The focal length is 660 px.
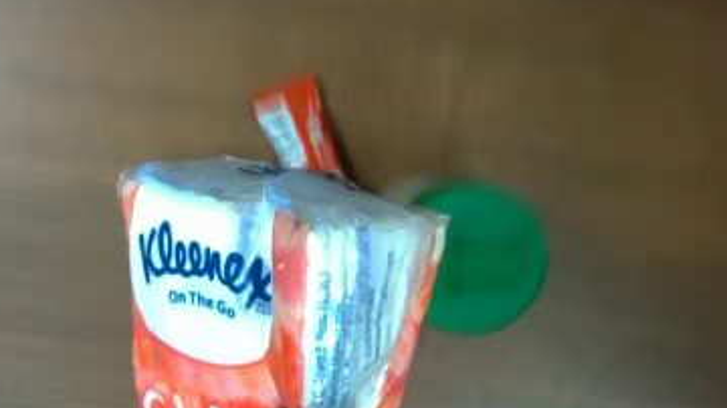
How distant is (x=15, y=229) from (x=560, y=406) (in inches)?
12.61

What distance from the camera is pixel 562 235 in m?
0.375

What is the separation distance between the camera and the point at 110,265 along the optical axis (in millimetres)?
343

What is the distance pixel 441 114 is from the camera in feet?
1.173

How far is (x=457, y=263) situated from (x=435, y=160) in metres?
0.092

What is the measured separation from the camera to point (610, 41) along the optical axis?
366mm

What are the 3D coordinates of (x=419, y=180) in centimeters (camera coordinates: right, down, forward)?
(3.0, -1.3, 35.9)

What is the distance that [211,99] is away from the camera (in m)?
0.340

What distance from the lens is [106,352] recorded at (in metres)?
0.348

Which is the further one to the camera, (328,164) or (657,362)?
(657,362)

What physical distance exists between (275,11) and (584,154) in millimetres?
186

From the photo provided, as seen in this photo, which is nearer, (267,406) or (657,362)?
(267,406)

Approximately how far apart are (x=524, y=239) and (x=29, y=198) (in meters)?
0.250

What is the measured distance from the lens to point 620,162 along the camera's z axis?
0.374 meters

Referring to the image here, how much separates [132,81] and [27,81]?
5.4cm

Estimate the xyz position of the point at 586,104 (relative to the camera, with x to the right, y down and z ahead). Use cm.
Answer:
(12.2, -5.5, 36.8)

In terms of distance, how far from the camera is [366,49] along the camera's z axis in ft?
1.143

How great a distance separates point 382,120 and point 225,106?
8.4 centimetres

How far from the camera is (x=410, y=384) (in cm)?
37.3

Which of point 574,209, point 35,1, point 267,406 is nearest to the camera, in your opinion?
point 267,406

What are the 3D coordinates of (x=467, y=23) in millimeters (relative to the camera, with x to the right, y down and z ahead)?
(55, -96, 354)

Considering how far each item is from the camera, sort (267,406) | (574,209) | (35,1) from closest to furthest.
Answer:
(267,406)
(35,1)
(574,209)

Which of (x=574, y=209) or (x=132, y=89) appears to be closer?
(x=132, y=89)
